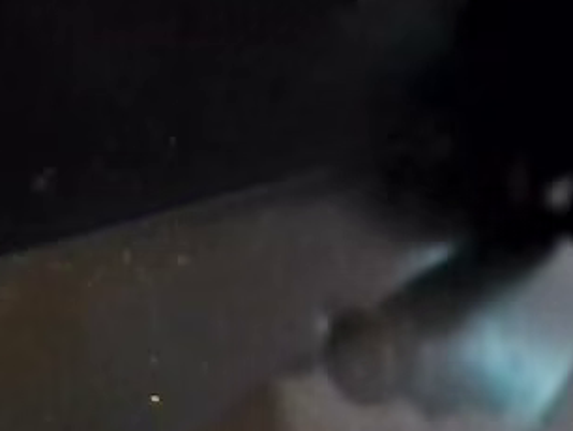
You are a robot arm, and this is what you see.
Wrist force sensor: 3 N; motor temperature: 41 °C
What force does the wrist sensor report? 3 N
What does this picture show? A dim, blurred close-up shows a dull grey-brown surface below a black area, with a dark rounded shape and pale bluish patches at the lower right.
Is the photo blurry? Yes, the photo is blurry.
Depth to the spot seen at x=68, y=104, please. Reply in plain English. 9.3 cm.
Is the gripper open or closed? It's too dark and blurry to tell whether the gripper is open or closed.
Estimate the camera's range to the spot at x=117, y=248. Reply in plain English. Somewhere near 12.6 cm.
